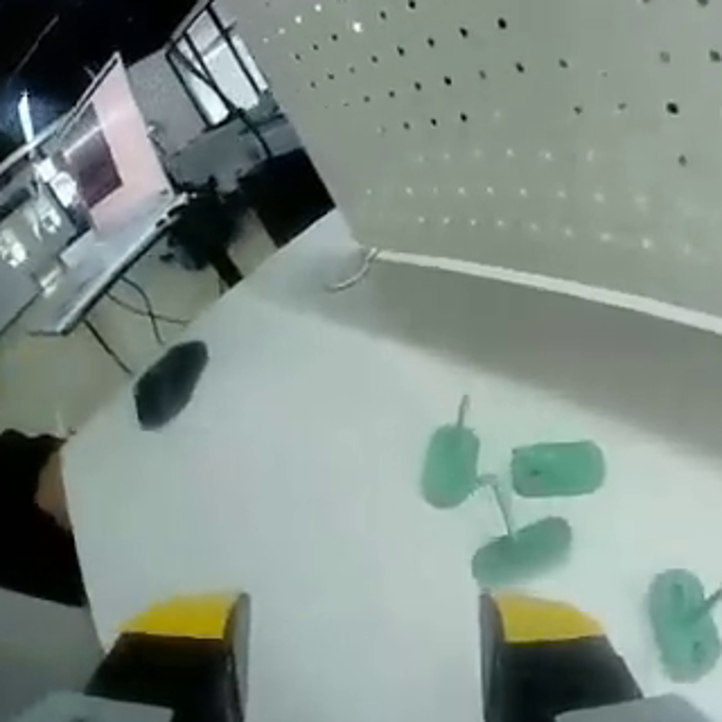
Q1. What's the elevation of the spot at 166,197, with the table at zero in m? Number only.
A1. 0.131

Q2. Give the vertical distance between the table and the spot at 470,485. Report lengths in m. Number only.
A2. 0.000

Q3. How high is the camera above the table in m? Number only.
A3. 0.194

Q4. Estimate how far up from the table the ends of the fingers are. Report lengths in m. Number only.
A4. 0.077

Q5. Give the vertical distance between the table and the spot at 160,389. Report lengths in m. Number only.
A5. 0.016

